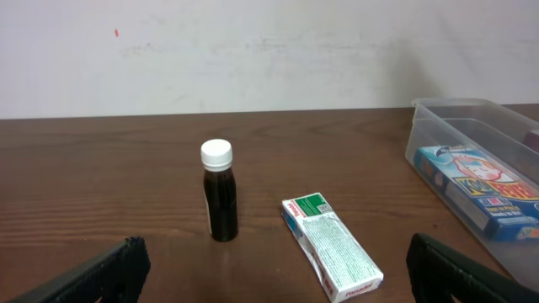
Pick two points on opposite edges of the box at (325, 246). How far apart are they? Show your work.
Actual size ≈ 5.0 cm
Endpoints: (307, 258), (349, 232)
Apparent size = √((349 − 307)² + (258 − 232)²) = 49 px
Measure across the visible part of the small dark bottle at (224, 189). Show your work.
Actual size ≈ 3.0 cm
Endpoints: (205, 191), (235, 189)
Apparent size = √((235 − 205)² + (191 − 189)²) = 30 px
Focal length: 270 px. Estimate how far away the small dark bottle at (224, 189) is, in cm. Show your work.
Distance from the camera = focal length × actual size ÷ apparent size = 270 × 3.0 ÷ 30 = 27.0 cm
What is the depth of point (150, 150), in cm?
47.2
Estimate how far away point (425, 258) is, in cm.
8.4
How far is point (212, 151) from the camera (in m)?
0.256
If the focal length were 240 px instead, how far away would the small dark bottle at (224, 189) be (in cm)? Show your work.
Distance from the camera = focal length × actual size ÷ apparent size = 240 × 3.0 ÷ 30 = 24.0 cm
